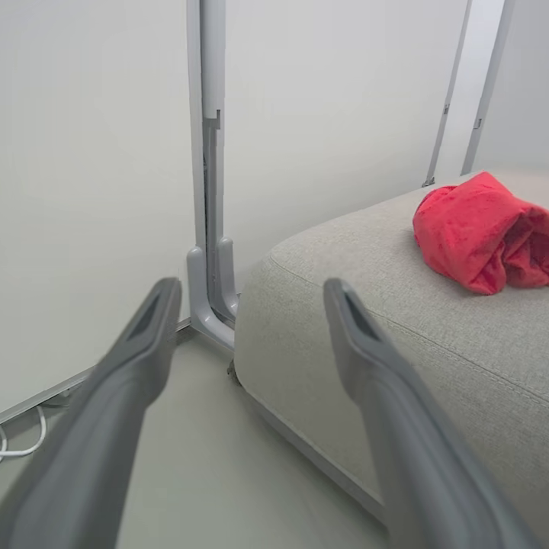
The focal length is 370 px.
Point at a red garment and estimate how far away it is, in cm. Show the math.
Pixel: (493, 241)
Edges: (471, 290), (526, 202)
Apparent size = √((526 − 471)² + (290 − 202)²) = 104 px
Real size ≈ 10.0 cm
Depth = focal length × real size ÷ apparent size = 370 × 10.0 ÷ 104 = 35.6 cm
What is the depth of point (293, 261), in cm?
51.0
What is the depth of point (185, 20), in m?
0.58
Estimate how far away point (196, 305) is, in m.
0.82
